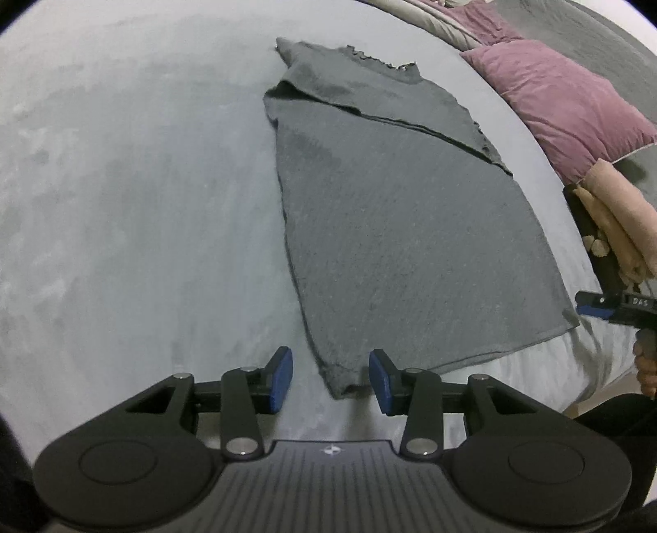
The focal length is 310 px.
Pixel (554,342) closer than 20 cm to the lens?
A. Yes B. No
B
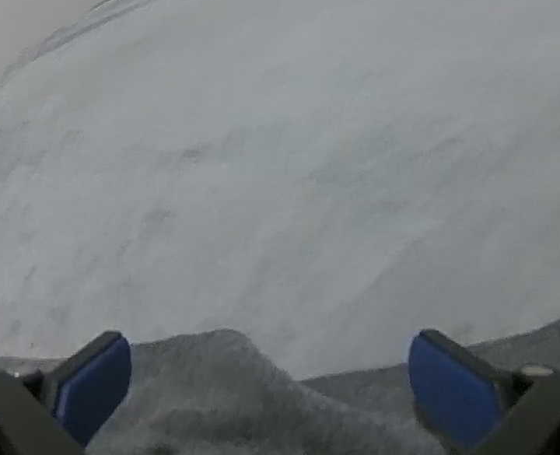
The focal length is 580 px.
Pixel (58,2) closer than 200 cm to the lens?
A. Yes B. No
A
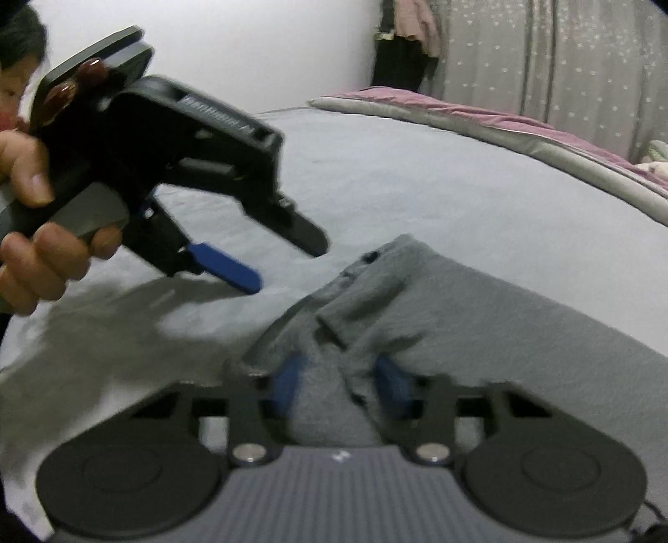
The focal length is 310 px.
Pixel (360,427) closer than 6 cm to the lens?
A. Yes B. No
B
